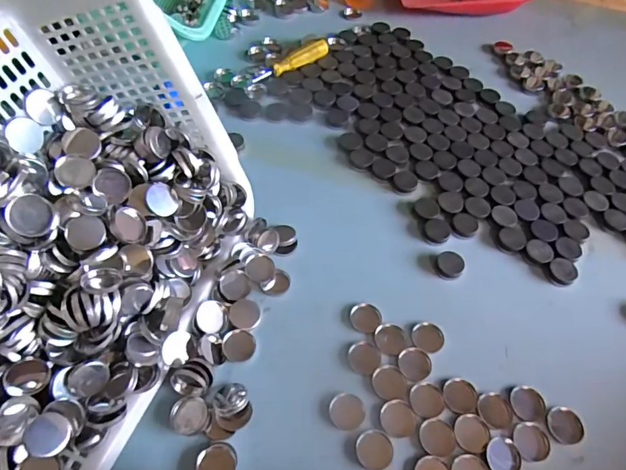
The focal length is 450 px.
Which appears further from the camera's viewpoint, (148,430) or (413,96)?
(413,96)

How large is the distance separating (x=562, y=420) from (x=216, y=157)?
446 mm

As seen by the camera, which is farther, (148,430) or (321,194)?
(321,194)

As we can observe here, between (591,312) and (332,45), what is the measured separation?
565 mm

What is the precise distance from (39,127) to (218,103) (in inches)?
11.76

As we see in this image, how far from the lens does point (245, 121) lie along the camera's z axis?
0.670 metres

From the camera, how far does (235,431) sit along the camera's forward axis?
1.396ft

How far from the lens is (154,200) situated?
46.1 centimetres

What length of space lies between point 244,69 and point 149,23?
0.339m

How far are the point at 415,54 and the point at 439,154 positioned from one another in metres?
0.239

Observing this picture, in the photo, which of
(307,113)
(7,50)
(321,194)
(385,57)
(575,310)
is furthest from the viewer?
(385,57)

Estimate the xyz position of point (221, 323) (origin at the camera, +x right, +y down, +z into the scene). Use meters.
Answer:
(-0.097, 0.094, 0.481)

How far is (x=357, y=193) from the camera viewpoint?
610 millimetres

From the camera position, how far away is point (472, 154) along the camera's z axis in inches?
25.43

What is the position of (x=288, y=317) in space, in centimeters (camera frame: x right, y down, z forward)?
(-2.7, 9.1, 49.8)

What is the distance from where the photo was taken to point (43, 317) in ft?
1.324

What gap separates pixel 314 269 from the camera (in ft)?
1.759

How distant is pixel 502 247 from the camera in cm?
56.3

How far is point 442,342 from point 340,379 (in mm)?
119

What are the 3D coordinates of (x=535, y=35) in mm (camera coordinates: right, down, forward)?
(421, -378, 856)

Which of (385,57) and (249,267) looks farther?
(385,57)

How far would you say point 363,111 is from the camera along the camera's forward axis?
68.7 cm

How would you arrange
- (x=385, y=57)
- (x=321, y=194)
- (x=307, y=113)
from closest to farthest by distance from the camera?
(x=321, y=194)
(x=307, y=113)
(x=385, y=57)
